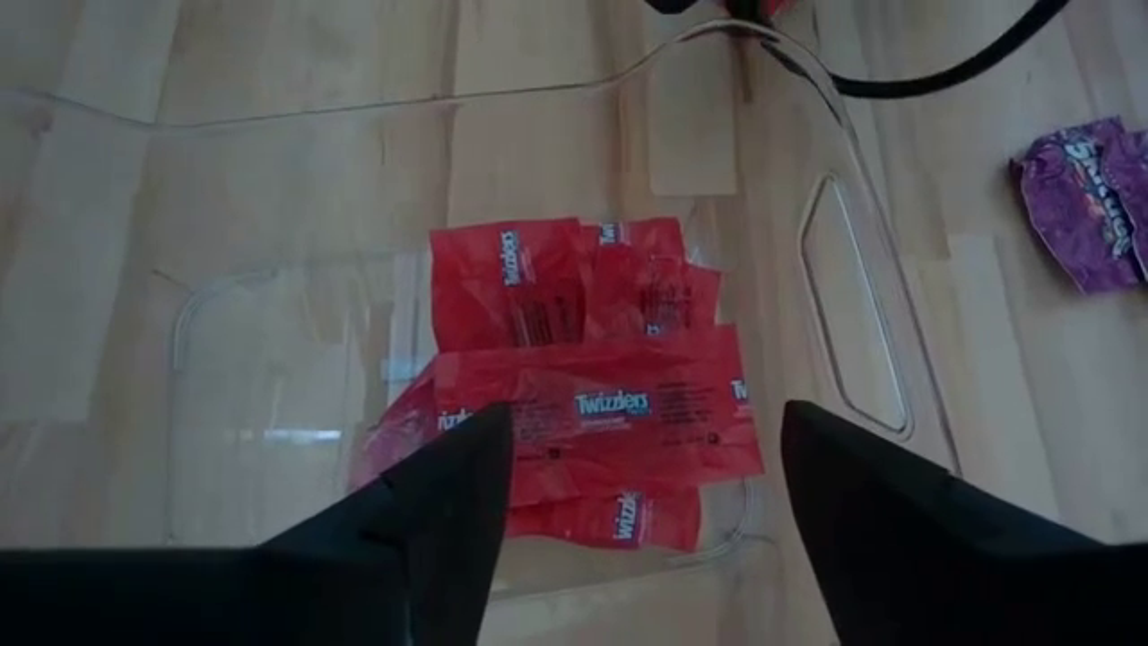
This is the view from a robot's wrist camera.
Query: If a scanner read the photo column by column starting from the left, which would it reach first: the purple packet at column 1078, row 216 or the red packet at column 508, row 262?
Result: the red packet
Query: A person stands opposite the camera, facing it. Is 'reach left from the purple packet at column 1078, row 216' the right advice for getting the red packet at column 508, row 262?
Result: no
